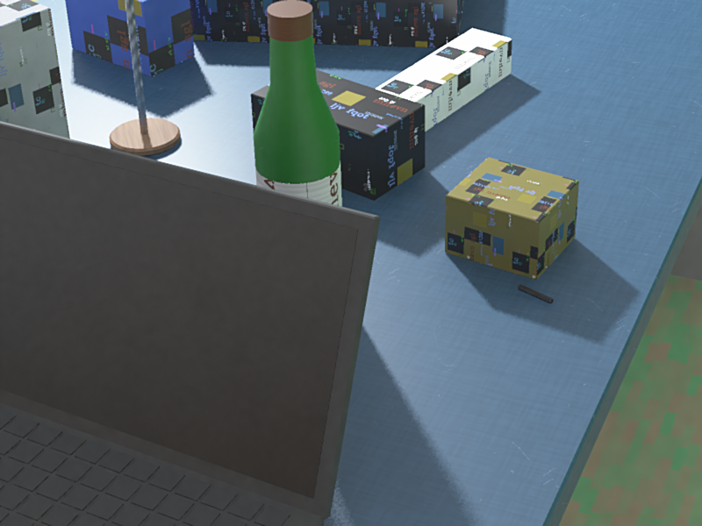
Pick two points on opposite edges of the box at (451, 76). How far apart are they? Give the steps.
True span ≈ 5.8 cm
Opposite edges: (436, 51), (468, 102)
Span in the image = sqrt((468 - 436)^2 + (102 - 51)^2) = 60 px
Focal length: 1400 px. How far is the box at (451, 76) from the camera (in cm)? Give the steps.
Depth = focal length * true span / span in the image = 1400 * 5.8 / 60 = 135.3 cm
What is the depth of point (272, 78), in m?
0.945
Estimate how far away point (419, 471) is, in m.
0.884
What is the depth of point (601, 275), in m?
1.066
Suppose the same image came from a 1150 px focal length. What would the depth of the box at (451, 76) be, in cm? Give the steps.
Depth = focal length * true span / span in the image = 1150 * 5.8 / 60 = 111.2 cm
